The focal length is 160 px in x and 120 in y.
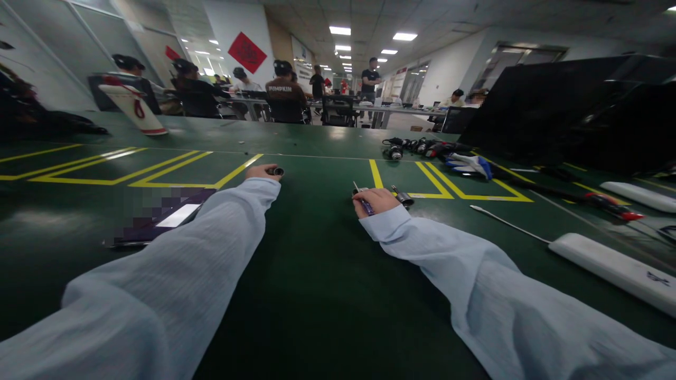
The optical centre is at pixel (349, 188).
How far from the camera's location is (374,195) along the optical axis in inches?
10.54

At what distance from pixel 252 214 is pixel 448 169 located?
0.608 m

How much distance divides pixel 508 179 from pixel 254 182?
0.735 meters

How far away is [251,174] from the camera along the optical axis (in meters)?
0.357

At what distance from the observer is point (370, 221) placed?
247mm

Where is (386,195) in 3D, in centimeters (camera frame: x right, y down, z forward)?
(6.1, 1.5, 27.3)

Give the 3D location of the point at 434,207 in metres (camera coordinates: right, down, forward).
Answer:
(0.195, 0.055, 0.377)

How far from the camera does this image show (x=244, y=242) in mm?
229

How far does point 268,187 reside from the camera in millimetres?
320

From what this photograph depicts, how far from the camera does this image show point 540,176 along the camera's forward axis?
1.872 feet

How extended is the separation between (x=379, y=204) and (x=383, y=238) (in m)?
0.066

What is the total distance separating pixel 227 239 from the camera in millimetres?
216

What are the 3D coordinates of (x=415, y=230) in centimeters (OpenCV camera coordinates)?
(9.0, 7.5, 22.4)

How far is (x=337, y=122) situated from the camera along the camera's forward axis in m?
2.456

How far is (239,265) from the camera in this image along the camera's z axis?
0.208 metres
